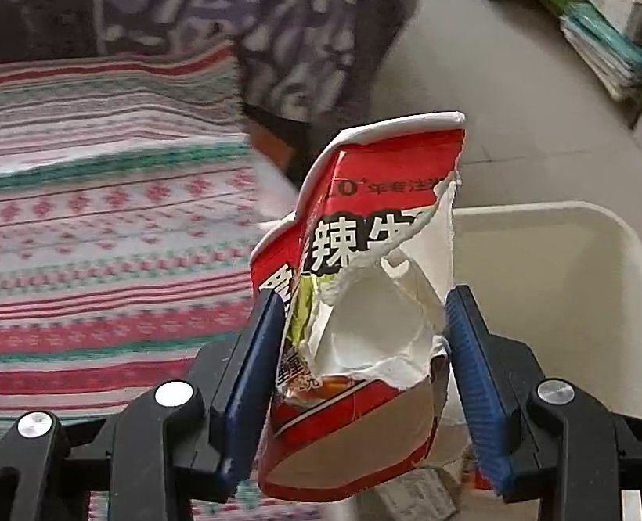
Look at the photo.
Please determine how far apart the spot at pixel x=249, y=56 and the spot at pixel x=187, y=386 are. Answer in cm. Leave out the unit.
40.3
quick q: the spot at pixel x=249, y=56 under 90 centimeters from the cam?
yes
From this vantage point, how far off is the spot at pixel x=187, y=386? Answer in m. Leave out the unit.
0.082
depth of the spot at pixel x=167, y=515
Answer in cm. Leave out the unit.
5.6
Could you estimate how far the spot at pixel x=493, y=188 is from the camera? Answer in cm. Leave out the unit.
67.3
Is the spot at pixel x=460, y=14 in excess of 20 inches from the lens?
yes
